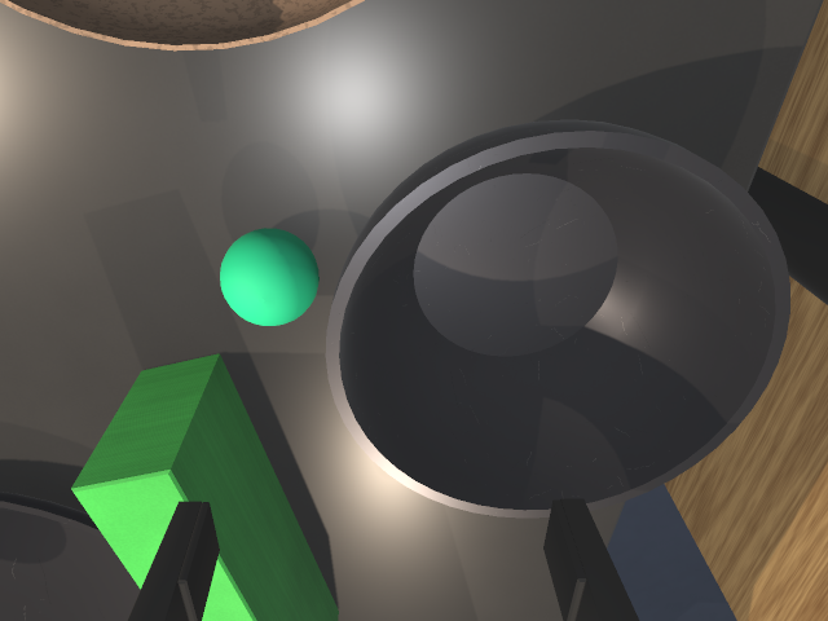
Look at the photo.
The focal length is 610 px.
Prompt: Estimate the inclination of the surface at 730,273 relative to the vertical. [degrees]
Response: About 12°.

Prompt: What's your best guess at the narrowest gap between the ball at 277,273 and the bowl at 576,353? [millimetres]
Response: About 12mm.

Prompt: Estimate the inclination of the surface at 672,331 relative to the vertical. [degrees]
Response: About 28°.

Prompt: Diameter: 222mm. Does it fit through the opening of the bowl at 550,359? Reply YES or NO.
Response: NO.

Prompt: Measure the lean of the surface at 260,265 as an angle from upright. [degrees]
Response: About 51°.

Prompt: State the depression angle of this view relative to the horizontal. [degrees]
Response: About 60°.

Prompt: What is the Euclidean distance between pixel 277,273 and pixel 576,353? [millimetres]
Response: About 104mm.

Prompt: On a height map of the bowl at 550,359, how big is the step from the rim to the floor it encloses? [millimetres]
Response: About 50mm.

